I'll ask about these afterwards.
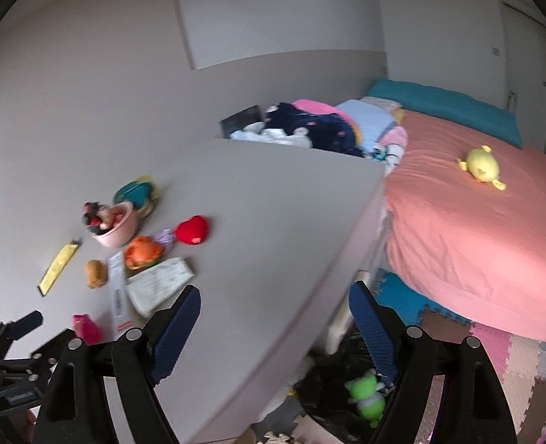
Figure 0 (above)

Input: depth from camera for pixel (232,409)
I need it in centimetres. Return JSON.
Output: {"estimate_cm": 15.0}
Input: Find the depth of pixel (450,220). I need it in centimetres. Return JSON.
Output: {"estimate_cm": 57.7}
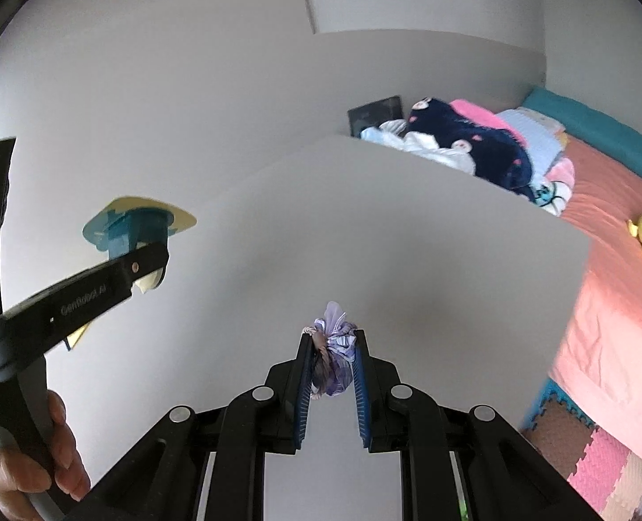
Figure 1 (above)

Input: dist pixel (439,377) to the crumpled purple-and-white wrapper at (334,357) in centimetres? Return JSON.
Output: {"estimate_cm": 9.6}
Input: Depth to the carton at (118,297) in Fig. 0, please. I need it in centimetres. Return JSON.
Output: {"estimate_cm": 22.9}
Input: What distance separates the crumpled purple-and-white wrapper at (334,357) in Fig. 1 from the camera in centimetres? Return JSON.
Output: {"estimate_cm": 11.7}
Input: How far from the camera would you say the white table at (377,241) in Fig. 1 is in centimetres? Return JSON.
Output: {"estimate_cm": 26.6}
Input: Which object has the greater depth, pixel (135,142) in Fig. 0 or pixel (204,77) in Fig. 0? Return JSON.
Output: {"estimate": "pixel (204,77) in Fig. 0"}
